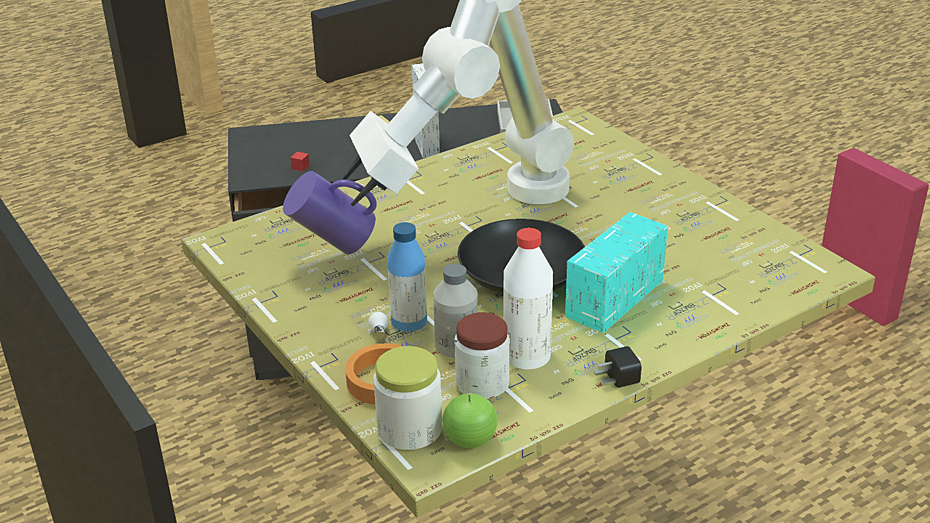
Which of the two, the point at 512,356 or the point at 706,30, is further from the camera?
the point at 706,30

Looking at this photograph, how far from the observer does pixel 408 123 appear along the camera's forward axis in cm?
166.2

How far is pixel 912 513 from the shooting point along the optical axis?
2374 mm

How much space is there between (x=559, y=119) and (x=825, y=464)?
0.97m

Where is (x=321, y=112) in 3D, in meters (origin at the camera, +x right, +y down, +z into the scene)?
(-0.479, -0.496, 3.928)

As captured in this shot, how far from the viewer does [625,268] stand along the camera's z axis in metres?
1.59

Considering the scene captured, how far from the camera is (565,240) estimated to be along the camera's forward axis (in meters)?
1.75

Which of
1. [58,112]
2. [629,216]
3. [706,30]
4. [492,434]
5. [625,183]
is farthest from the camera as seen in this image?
[706,30]

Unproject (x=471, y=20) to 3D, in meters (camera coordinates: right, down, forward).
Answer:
(0.010, -0.335, 1.637)

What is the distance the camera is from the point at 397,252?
61.37 inches

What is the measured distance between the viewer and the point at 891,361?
278.2cm

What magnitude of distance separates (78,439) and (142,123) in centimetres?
246.7

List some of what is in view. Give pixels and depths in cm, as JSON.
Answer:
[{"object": "bottle", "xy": [452, 306], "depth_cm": 152.2}, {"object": "mug", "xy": [330, 211], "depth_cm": 167.9}]

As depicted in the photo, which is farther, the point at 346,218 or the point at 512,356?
the point at 346,218

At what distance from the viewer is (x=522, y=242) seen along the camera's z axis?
145.9 centimetres

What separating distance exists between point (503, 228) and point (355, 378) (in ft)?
1.29

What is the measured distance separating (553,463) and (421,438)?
115.3 cm

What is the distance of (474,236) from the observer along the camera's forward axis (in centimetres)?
175.1
